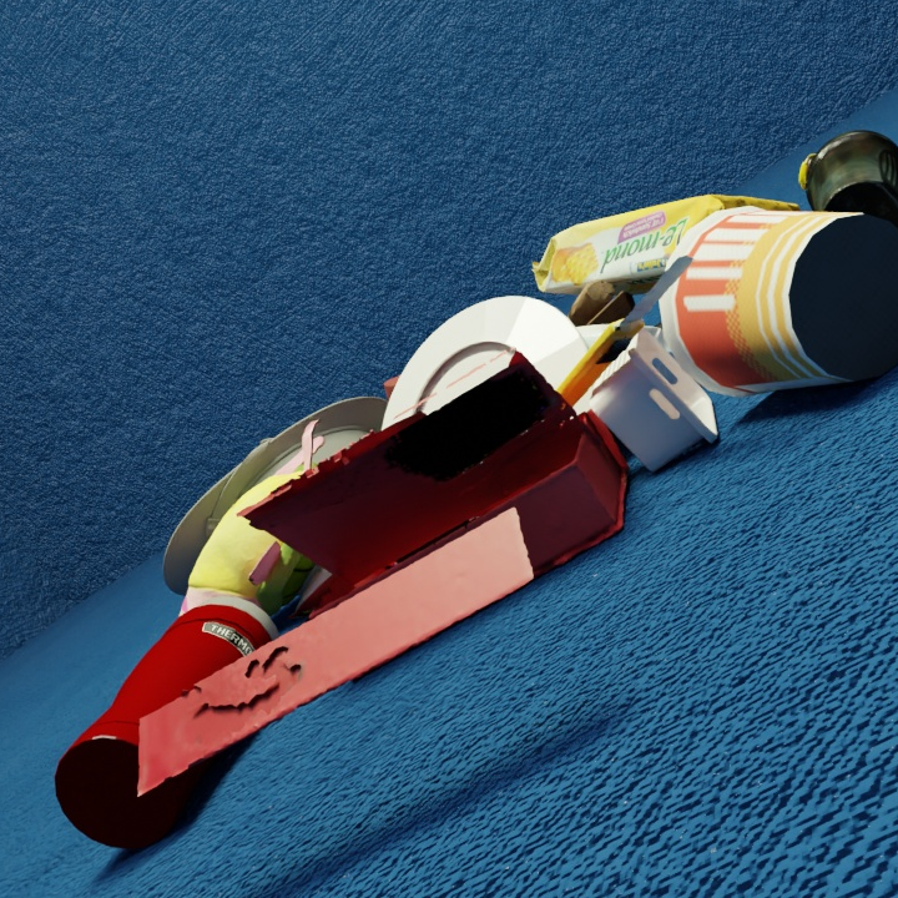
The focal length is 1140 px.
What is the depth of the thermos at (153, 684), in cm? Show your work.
Edges: (257, 618), (83, 833)
Physical size across the line of sight ≈ 18.4 cm
Size in pixels = √((257 − 83)² + (833 − 618)²) = 277 px
Depth = focal length × physical size ÷ size in pixels = 1140 × 18.4 ÷ 277 = 75.7 cm
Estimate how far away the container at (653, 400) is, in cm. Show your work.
Edges: (627, 346), (717, 440)
Physical size across the line of sight ≈ 9.0 cm
Size in pixels = √((717 − 627)² + (440 − 346)²) = 130 px
Depth = focal length × physical size ÷ size in pixels = 1140 × 9.0 ÷ 130 = 78.9 cm
